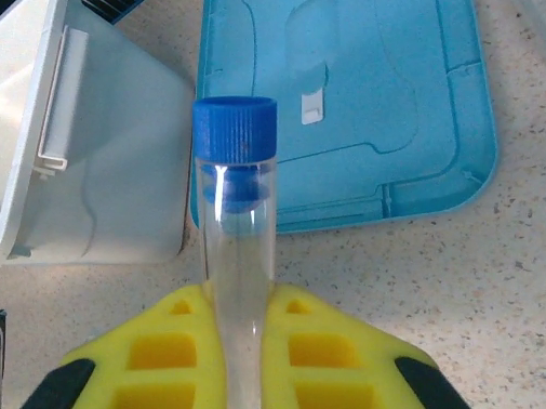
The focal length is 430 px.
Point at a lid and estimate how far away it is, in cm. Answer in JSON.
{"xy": [340, 16], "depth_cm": 34.3}
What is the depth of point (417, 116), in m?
0.278
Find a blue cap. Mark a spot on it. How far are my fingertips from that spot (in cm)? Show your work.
Where the fingertips would meet: pixel (243, 313), depth ≈ 9.3 cm
Blue cap: pixel (234, 129), depth ≈ 7.4 cm
Forward = object depth - fingertip depth = 7.4 - 9.3 = -1.9 cm
Right of the fingertips ≈ -0.2 cm
Down from the fingertips ≈ -3.9 cm
Total distance = √(forward² + right² + down²) = √((-1.9)² + (-0.2)² + (-3.9)²) = 4.3 cm
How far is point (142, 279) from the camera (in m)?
0.421
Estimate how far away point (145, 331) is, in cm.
7.2
